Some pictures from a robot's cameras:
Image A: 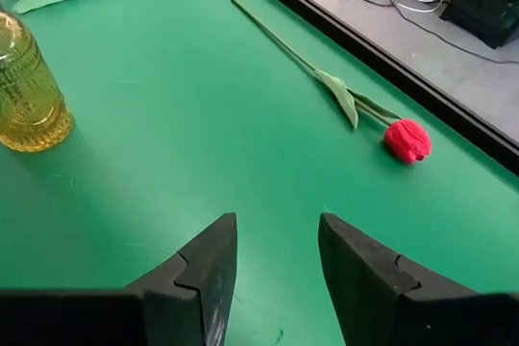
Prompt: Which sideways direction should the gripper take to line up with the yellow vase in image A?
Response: left

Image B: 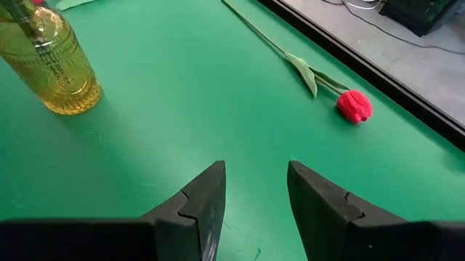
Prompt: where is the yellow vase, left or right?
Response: left

